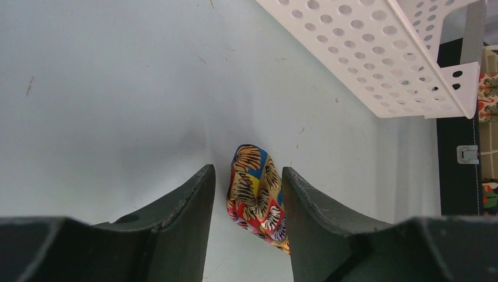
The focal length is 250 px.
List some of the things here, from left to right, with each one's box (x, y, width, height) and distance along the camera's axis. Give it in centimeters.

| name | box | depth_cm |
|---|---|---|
| colorful patterned cloth | [227, 145, 63, 109] | 13.4 |
| white perforated plastic basket | [256, 0, 224, 118] | 18.6 |

